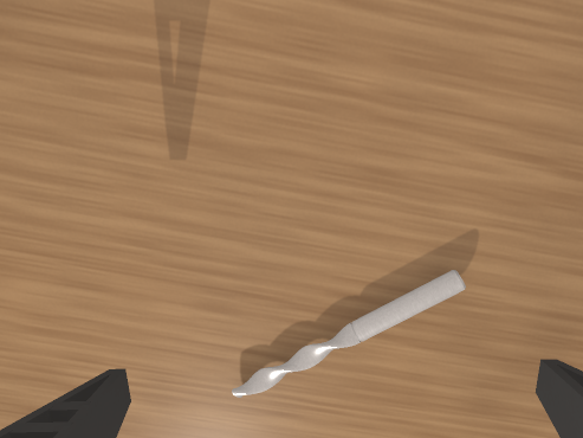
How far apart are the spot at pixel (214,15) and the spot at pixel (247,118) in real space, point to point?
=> 1.0 inches.
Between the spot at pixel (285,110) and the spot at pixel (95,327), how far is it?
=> 3.5 inches.
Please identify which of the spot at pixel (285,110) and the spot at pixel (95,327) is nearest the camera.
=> The spot at pixel (285,110).
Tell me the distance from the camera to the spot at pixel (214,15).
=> 4.3 inches.
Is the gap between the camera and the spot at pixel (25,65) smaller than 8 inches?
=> Yes.
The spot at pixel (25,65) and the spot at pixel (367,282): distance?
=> 4.2 inches.
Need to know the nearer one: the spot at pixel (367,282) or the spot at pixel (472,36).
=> The spot at pixel (472,36).
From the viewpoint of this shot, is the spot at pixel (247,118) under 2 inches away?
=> No.
